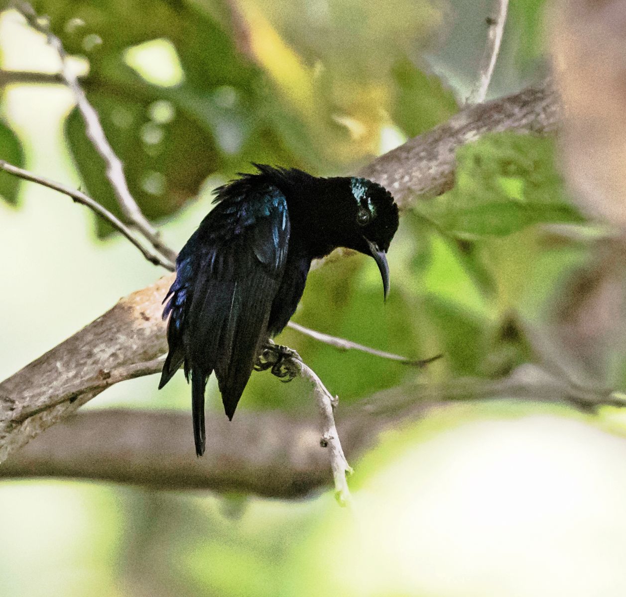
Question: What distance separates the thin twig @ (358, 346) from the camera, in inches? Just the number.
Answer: 16.2

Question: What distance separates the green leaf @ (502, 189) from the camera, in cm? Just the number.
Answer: 39.3

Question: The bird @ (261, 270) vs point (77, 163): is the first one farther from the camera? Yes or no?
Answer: no

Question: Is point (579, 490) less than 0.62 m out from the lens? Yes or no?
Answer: yes

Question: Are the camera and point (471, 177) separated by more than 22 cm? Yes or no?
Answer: yes

